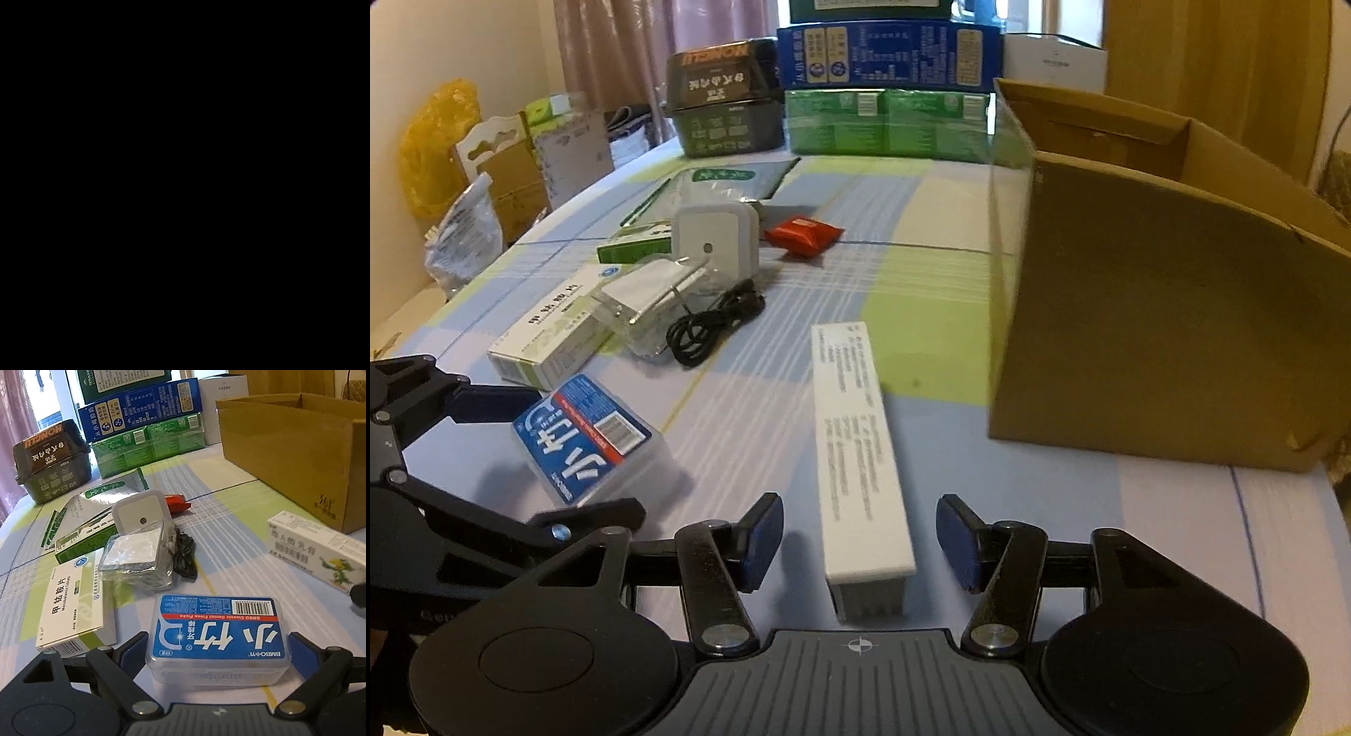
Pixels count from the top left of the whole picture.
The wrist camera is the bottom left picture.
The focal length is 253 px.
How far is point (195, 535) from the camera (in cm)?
30.0
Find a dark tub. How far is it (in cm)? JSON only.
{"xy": [53, 461], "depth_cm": 43.9}
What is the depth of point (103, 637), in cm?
18.5
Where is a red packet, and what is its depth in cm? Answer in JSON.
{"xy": [178, 506], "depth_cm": 33.4}
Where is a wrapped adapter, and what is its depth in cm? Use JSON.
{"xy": [135, 555], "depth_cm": 22.5}
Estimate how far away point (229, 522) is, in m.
0.312
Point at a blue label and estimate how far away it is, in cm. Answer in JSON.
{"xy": [218, 632], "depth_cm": 13.9}
